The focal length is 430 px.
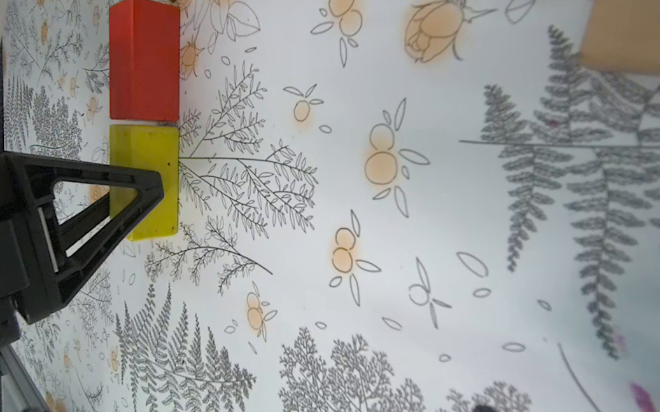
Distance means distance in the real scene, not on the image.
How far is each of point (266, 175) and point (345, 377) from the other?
8.4 centimetres

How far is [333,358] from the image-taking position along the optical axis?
6.94 inches

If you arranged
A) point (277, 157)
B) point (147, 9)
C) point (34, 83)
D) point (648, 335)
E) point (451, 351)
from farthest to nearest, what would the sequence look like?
point (34, 83) → point (147, 9) → point (277, 157) → point (451, 351) → point (648, 335)

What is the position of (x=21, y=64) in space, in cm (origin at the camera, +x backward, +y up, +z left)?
(-42.7, 15.1, 35.3)

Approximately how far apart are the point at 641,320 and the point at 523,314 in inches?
0.98

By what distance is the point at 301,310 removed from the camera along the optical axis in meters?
0.185

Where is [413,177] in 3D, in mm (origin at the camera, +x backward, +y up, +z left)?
(-149, 9, -26)

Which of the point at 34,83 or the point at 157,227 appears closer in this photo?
the point at 157,227

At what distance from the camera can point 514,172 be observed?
131 millimetres

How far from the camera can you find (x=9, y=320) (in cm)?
14.5

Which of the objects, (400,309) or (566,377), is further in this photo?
(400,309)

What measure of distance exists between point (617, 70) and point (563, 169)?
26 millimetres

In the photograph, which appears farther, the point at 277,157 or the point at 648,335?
the point at 277,157

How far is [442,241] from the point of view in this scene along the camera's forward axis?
14.6cm

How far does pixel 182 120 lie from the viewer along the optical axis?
231mm

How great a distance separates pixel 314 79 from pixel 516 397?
0.119 m

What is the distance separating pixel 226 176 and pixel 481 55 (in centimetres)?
12.5

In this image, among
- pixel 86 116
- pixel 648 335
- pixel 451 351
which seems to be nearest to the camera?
pixel 648 335

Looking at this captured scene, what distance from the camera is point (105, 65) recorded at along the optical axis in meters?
0.288

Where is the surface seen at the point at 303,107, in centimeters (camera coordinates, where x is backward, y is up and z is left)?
(-17.6, 3.8, 1.2)

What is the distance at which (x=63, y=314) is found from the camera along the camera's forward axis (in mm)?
381

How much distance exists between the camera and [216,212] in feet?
0.711

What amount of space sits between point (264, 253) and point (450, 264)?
8.5cm
